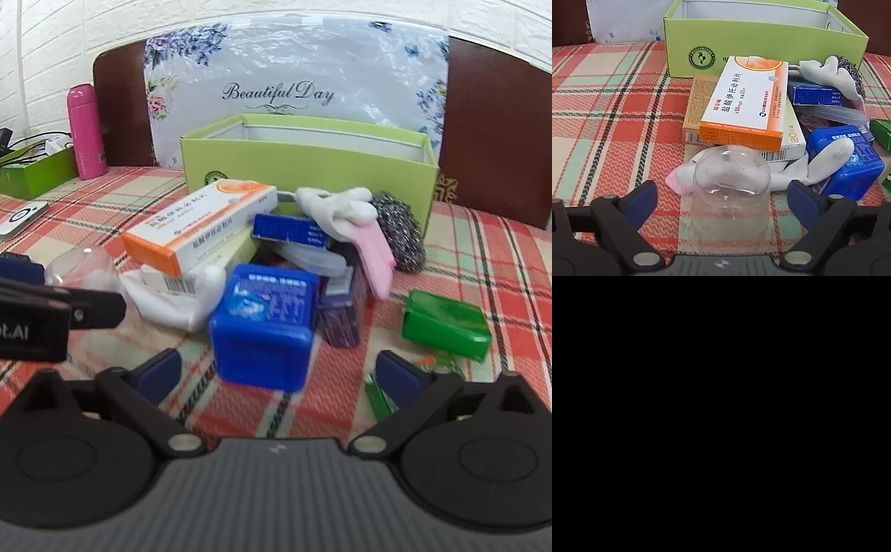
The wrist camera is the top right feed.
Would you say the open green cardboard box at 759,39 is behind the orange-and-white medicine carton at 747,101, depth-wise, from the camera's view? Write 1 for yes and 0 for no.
1

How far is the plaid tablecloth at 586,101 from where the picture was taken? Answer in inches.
About 11.9 in.

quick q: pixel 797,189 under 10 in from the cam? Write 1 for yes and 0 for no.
1

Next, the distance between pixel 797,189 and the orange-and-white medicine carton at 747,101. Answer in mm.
About 107 mm.

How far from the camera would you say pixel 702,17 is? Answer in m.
About 0.421 m.

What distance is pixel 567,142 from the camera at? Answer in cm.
About 25.1 cm.

